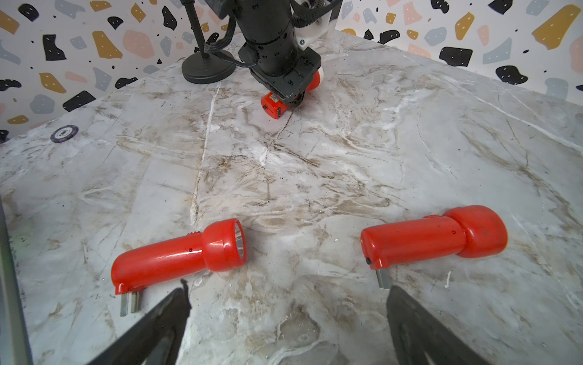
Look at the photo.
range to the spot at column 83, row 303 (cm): 20.6
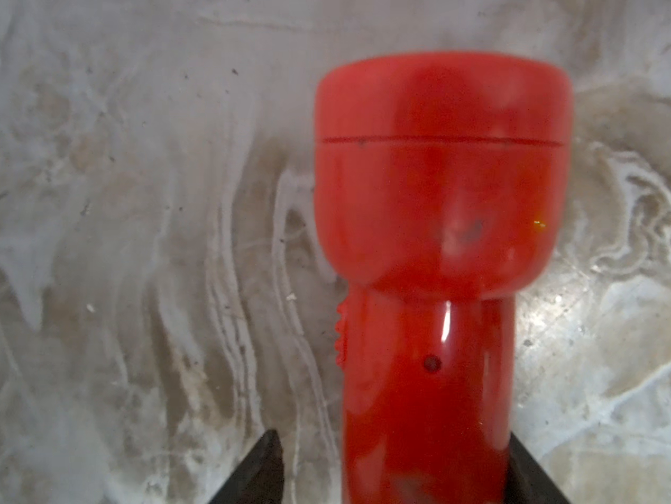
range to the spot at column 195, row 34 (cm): 9.7
